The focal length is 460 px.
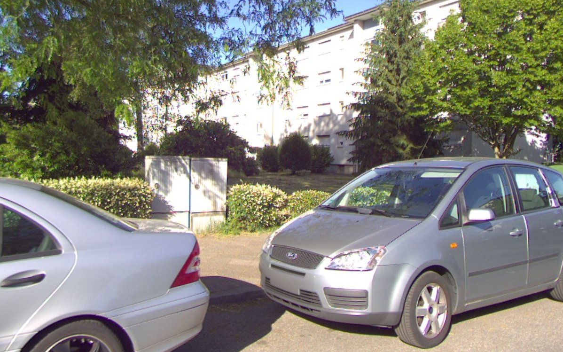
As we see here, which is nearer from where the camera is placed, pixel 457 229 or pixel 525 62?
pixel 457 229

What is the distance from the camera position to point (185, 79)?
38.2 ft

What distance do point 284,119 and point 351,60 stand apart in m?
10.7

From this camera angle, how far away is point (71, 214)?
2.71 meters

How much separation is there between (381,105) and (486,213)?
2467 cm

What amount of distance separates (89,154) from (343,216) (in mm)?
13989

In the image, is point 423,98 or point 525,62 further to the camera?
point 423,98

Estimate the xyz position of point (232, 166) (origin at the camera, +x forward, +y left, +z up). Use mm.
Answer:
(29648, 3204, 597)

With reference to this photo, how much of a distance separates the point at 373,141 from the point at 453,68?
7874mm

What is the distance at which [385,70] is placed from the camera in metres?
28.1

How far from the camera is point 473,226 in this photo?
15.1 ft

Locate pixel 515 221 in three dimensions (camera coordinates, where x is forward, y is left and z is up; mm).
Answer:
(5012, -2328, -431)

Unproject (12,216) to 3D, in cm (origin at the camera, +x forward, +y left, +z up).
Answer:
(246, 151, -22)

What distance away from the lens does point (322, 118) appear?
41.0 meters

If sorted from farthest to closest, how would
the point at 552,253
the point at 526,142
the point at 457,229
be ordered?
the point at 526,142 → the point at 552,253 → the point at 457,229

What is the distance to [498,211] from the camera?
5.13m

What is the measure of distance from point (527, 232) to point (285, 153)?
29.1m

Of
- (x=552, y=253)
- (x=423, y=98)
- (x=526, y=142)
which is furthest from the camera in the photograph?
(x=526, y=142)

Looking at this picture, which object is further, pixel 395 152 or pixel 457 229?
pixel 395 152

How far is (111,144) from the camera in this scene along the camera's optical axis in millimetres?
16348

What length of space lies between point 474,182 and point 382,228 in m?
1.77

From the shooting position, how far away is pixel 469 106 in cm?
2163

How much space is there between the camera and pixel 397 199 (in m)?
6.29
